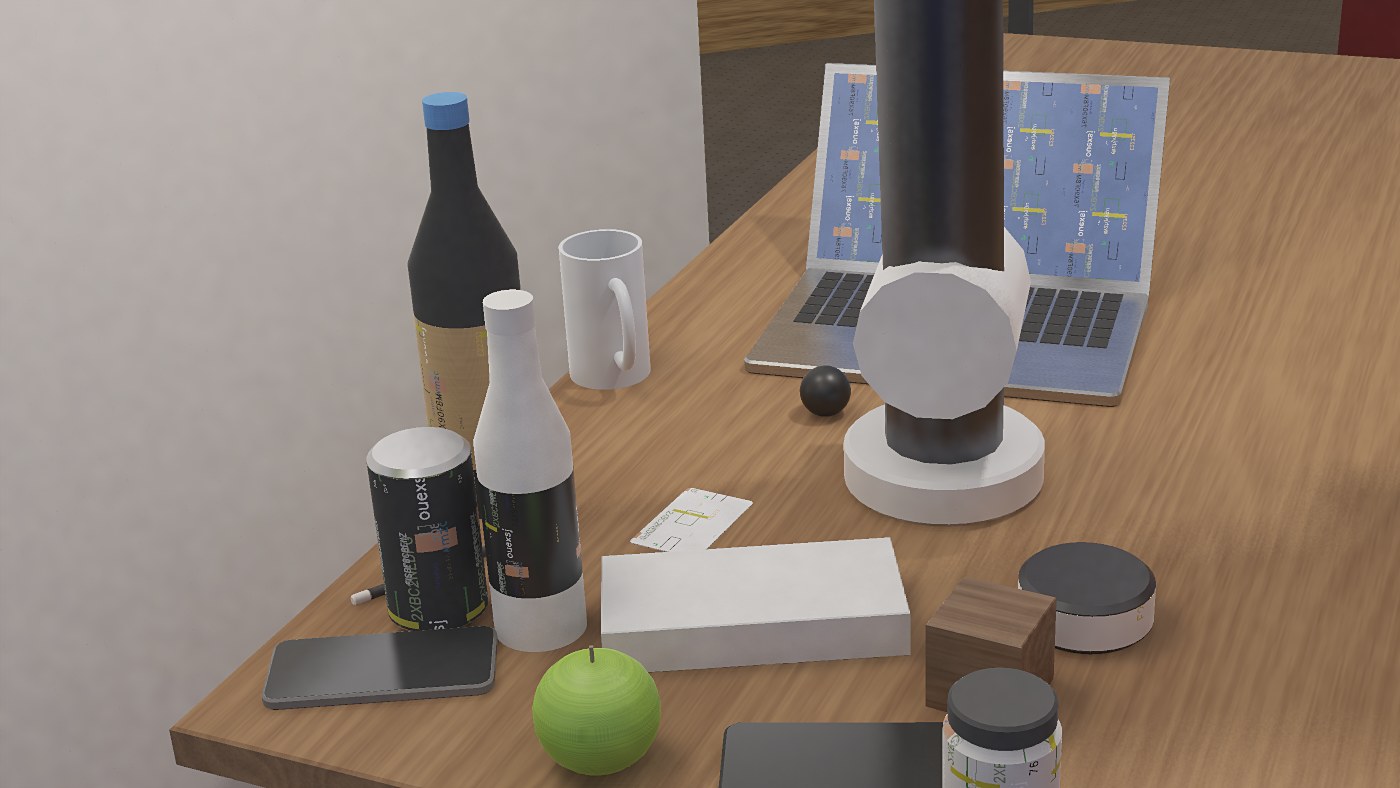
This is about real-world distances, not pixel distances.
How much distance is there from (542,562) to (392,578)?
107mm

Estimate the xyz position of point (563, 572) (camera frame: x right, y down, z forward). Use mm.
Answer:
(-86, 112, 1209)

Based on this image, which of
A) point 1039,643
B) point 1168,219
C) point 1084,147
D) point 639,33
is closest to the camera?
point 1039,643

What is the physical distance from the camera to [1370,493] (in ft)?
4.44

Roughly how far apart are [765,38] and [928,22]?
3.46m

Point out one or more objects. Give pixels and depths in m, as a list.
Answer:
- bottle (527, 489): 1.174 m
- box (755, 605): 1.203 m

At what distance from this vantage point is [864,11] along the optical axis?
15.265 ft

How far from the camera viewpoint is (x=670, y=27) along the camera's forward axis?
8.348ft

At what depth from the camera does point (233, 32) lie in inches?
67.17

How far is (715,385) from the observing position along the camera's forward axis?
1.56m

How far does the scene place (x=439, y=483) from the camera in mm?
1200

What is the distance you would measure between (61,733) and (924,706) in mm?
826

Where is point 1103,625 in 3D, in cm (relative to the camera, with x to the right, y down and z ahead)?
(24.7, 14.1, 117.8)

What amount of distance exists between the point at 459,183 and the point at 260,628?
73.0cm

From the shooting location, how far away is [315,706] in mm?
1181

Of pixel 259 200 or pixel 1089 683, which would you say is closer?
pixel 1089 683

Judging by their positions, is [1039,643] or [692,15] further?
[692,15]

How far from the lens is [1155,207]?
65.16 inches
